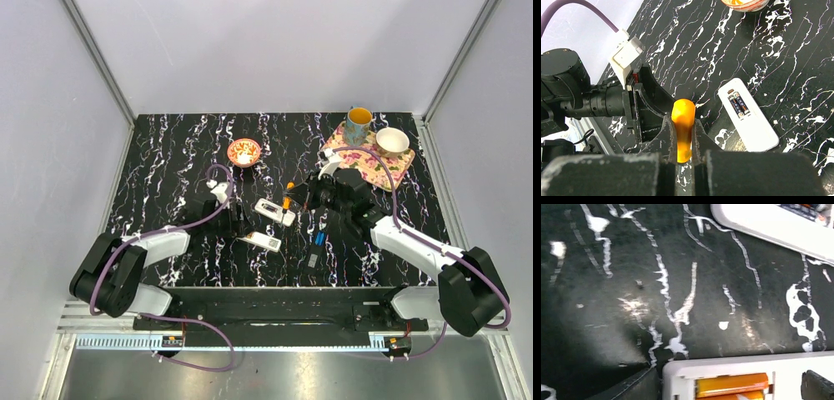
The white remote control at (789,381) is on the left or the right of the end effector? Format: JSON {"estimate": "right"}
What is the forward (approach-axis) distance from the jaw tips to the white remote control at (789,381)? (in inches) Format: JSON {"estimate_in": 0.5}
